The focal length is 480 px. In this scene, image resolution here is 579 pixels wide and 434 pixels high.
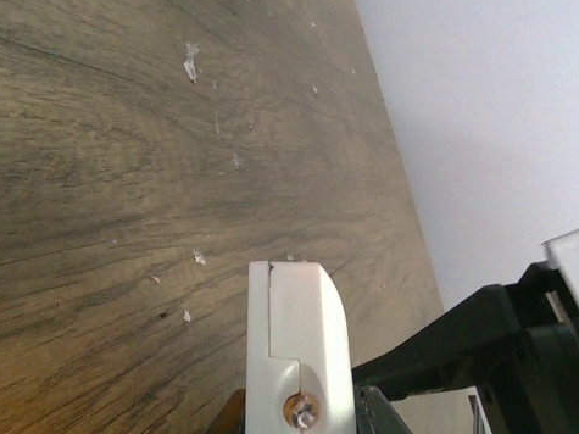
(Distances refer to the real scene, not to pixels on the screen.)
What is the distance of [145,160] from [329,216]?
0.577ft

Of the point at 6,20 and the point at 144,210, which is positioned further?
the point at 144,210

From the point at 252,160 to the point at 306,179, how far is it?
6.7cm

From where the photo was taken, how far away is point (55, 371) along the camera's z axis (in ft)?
0.354

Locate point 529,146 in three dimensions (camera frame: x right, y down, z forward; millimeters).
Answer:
(327, -95, 645)

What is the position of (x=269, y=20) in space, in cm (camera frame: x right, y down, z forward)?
(-1.3, -12.9, 32.0)

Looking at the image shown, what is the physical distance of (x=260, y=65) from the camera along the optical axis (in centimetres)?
28.0

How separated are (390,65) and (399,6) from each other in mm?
81

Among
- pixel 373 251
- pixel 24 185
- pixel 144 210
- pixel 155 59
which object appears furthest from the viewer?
pixel 373 251

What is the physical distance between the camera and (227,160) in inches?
8.33

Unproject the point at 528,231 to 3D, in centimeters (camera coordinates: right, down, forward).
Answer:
(33.3, 2.0, 65.4)

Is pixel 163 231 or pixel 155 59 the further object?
pixel 155 59

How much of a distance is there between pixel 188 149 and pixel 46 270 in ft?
0.272

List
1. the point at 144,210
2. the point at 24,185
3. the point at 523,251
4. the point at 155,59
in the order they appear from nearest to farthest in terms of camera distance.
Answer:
the point at 24,185, the point at 144,210, the point at 155,59, the point at 523,251

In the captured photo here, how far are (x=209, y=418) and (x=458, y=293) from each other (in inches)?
24.07

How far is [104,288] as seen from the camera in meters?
0.128

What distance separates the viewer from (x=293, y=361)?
0.080 meters

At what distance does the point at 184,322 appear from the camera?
15.4 cm

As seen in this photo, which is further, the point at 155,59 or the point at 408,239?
the point at 408,239

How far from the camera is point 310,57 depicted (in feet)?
1.256

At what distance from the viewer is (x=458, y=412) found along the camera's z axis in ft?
1.836

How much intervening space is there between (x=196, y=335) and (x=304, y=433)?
91 millimetres

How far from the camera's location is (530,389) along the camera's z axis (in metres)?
0.155
